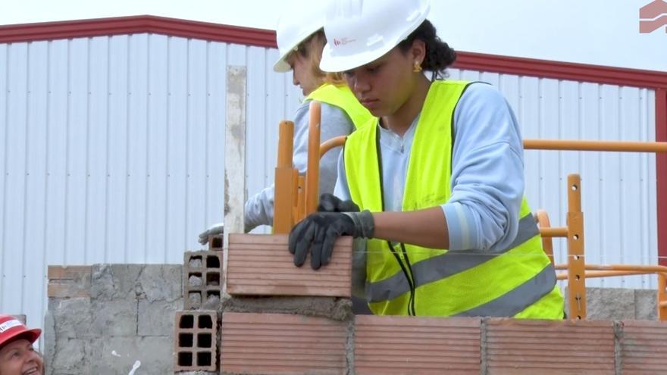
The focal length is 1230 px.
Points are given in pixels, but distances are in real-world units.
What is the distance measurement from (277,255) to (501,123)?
0.72 meters

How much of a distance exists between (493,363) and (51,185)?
9.50m

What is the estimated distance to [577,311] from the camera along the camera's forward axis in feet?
13.9

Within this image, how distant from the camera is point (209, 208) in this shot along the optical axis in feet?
39.4

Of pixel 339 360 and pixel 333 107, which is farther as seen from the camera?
pixel 333 107

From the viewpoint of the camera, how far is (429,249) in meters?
3.42

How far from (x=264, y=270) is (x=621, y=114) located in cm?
1009

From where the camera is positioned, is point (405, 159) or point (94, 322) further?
point (94, 322)

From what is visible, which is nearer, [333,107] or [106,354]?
[333,107]

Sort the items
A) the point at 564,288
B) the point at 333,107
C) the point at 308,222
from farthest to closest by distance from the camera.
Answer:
the point at 564,288, the point at 333,107, the point at 308,222

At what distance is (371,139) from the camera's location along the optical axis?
3688 millimetres

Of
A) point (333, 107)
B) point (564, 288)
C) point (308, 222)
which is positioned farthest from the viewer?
point (564, 288)

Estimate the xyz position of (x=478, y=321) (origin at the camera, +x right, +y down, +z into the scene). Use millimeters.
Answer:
(385, 356, 3258)

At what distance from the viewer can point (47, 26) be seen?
1235cm

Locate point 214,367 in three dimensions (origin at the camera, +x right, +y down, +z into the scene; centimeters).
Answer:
(-31, 47, 322)

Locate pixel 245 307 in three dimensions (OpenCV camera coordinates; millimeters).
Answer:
(-232, 318, 3256)

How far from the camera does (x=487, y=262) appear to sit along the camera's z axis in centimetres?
337

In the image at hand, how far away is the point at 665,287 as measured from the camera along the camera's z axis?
7453 mm

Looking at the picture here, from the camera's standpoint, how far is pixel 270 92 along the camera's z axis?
1223 cm

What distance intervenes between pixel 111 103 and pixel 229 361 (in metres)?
9.39

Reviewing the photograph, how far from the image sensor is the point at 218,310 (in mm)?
3287

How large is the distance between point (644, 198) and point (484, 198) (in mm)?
9593

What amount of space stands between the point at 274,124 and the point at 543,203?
280 cm
